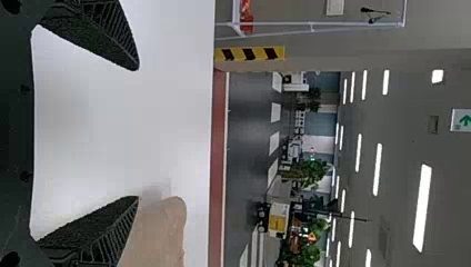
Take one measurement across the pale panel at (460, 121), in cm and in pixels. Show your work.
Real size ~ 22.4 cm
Edge pixels: (460, 109), (460, 131)
Size in the image = 131 - 109 = 22 px
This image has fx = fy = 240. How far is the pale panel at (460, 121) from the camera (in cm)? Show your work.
Distance = focal length * real size / size in the image = 240 * 22.4 / 22 = 244.4 cm
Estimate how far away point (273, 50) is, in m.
1.998
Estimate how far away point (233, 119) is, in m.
3.554
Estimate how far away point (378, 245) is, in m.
5.405
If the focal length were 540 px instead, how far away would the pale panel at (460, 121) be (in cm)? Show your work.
Distance = focal length * real size / size in the image = 540 * 22.4 / 22 = 549.8 cm
